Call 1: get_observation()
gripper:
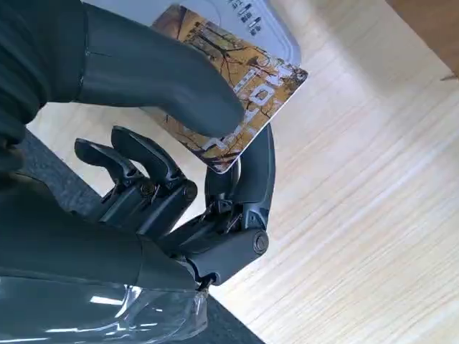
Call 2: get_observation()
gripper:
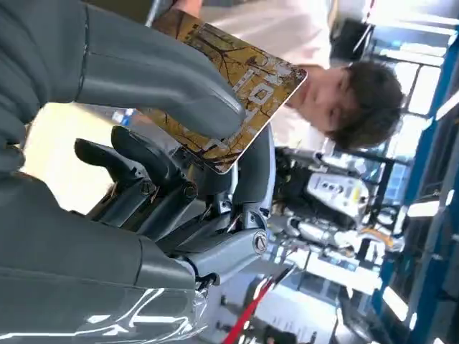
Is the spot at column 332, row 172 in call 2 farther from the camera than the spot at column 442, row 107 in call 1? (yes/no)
yes
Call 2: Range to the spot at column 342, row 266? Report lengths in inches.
about 179.6 inches
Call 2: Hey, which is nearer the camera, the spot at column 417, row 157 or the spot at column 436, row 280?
the spot at column 436, row 280
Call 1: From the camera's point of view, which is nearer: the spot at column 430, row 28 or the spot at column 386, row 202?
the spot at column 430, row 28
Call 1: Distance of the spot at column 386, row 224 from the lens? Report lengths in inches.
about 8.5 inches
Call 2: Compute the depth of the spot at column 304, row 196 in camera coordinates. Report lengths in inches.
about 80.0 inches
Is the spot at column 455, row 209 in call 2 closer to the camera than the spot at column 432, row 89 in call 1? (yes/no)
no
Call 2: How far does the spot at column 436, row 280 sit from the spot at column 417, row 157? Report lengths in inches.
about 72.8 inches
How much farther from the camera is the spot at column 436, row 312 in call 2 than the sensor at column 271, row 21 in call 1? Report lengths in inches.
130.0 inches
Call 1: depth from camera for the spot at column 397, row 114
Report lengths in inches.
about 7.7 inches
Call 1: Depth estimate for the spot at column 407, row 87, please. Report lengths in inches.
about 7.5 inches
